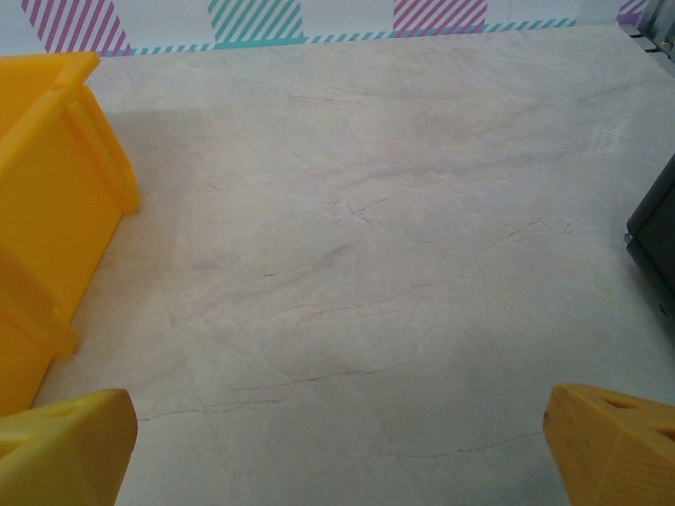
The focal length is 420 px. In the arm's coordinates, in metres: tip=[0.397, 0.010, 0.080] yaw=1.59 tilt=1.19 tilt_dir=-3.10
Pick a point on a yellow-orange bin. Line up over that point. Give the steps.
Yellow-orange bin: at (47, 211)
Spot straight below the gripper: (348, 485)
Offset right in the picture ≈ -0.123 m
Offset up in the picture ≈ 0.093 m
Picture right, in the arm's axes = (cos(yaw), sin(yaw)) = (cos(1.59), sin(1.59)) = (-0.019, 1.000)
Picture up, in the arm's axes = (-sin(yaw), cos(yaw)) = (-1.000, -0.019)
Move = offset right · picture right + offset up · picture up = -0.123 · (-0.019, 1.000) + 0.093 · (-1.000, -0.019) = (-0.091, -0.125) m
New position = tip + move = (0.397, 0.010) + (-0.091, -0.125) = (0.306, -0.115) m
Distance to move = √((-0.091)² + (-0.125)²) = 0.155 m
Lined up already (within 0.02 m)? 0.155 ≥ 0.02, so no
